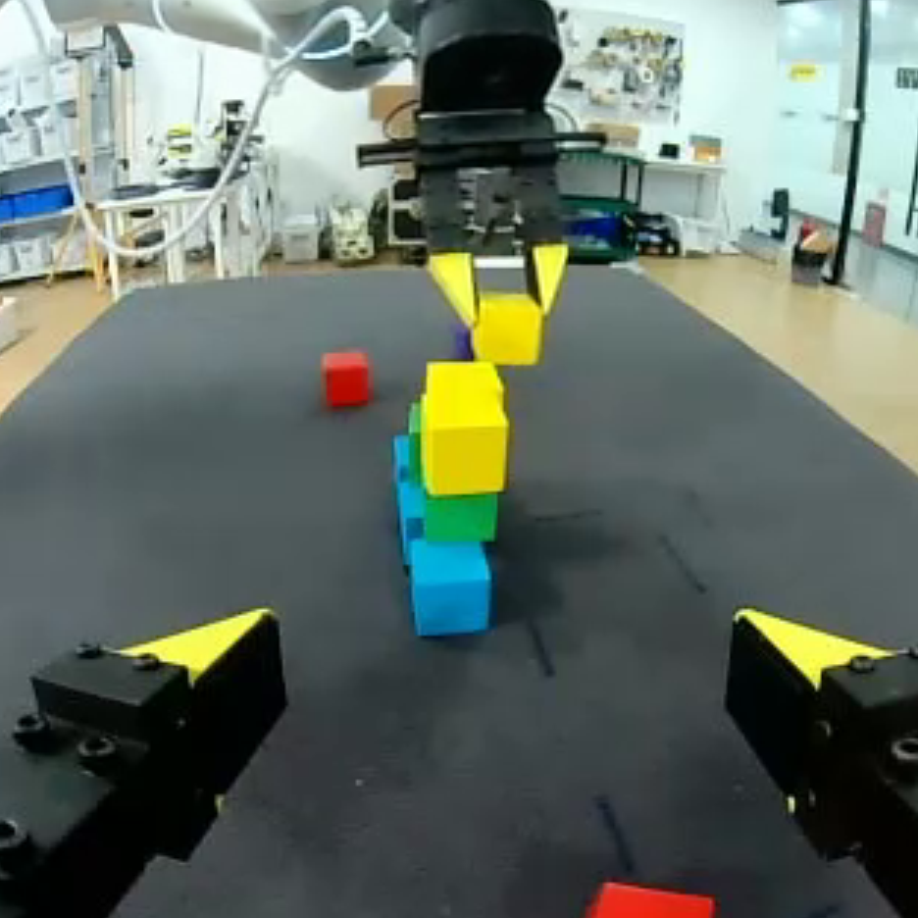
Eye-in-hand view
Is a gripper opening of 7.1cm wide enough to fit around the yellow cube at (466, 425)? yep
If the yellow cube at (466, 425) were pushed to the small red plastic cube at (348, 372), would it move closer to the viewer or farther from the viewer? farther
